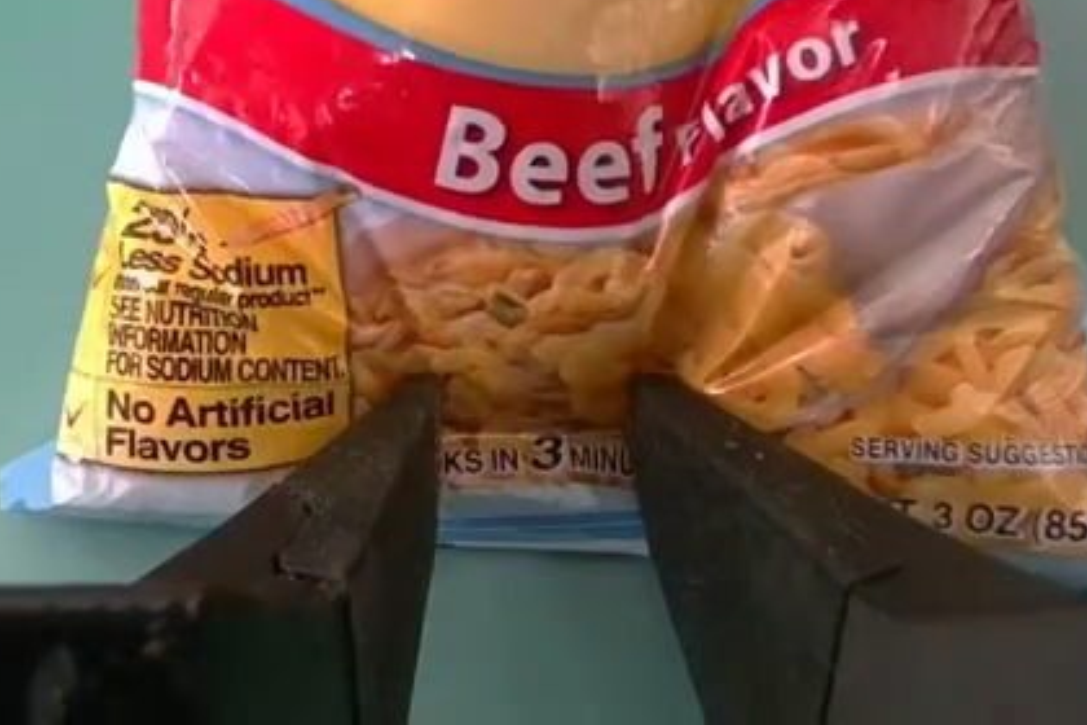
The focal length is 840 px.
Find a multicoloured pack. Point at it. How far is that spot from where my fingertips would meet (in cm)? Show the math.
Where the fingertips would meet: at (540, 413), depth ≈ 11.0 cm
Multicoloured pack: at (534, 159), depth ≈ 9.2 cm
Ahead = object depth − fingertip depth = 9.2 − 11.0 = -1.8 cm
Right of the fingertips ≈ -0.2 cm
Down from the fingertips ≈ -3.1 cm
Straight-line distance = √(ahead² + right² + down²) = √((-1.8)² + (-0.2)² + (-3.1)²) = 3.6 cm
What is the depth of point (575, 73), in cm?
9.1
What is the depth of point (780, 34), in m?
0.092
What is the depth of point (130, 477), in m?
0.095
